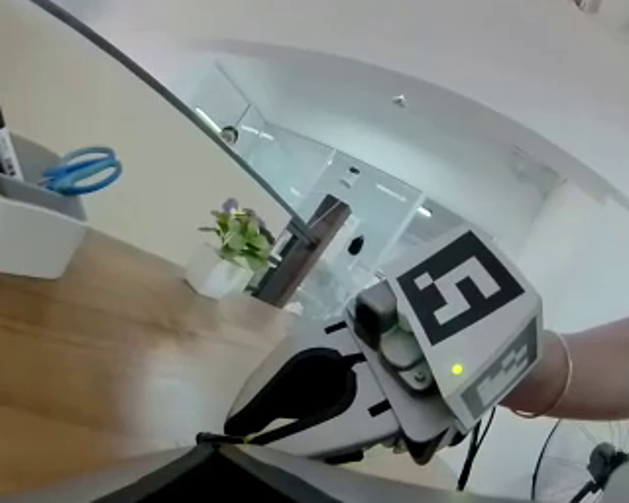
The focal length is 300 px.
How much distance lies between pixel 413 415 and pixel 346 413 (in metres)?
0.037

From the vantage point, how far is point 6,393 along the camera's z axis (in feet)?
0.257

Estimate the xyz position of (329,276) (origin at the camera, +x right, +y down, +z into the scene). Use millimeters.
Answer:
(178, 288, 3617)

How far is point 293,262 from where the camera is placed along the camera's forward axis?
1652 mm

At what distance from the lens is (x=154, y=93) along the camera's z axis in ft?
1.561

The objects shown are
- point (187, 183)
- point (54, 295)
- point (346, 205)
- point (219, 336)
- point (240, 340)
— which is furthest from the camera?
point (346, 205)

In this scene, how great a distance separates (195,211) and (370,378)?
65.5cm

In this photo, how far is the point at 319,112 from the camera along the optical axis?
3846 mm

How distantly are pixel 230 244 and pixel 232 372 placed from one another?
0.182 meters

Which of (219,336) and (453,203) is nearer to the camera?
(219,336)

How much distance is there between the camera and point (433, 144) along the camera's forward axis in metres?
3.442

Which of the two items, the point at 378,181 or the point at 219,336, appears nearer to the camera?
the point at 219,336

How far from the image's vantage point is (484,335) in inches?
5.57

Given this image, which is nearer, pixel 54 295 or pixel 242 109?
pixel 54 295

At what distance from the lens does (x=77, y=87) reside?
0.346 meters

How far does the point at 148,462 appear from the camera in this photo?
6.8 centimetres

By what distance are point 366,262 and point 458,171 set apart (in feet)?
4.664

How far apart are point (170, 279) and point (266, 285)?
46.44 inches

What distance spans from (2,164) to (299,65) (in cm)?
252.6

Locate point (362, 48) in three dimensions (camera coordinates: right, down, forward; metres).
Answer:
(0.391, -1.359, 1.932)

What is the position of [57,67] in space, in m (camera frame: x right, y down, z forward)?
(-0.348, -0.300, 0.305)

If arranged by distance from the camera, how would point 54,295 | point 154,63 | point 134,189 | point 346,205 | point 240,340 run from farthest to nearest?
point 154,63 > point 346,205 > point 134,189 > point 240,340 > point 54,295

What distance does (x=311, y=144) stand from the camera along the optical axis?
3939 mm
